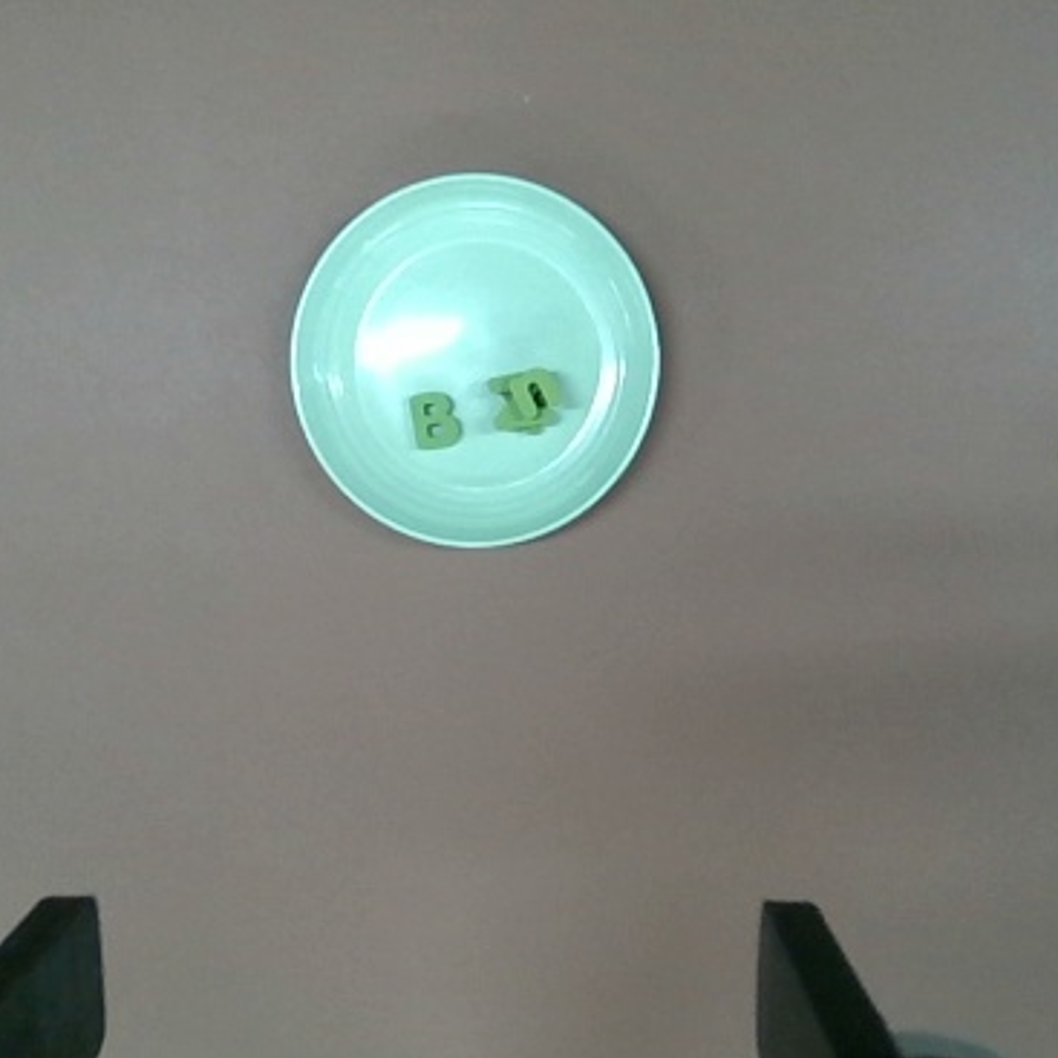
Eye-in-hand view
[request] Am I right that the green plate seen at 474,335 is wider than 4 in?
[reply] Yes
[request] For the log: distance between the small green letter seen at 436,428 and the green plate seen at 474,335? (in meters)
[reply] Approx. 0.055 m
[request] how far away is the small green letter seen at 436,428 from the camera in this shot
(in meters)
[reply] Approx. 0.627 m
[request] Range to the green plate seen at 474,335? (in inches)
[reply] Approx. 24.5 in
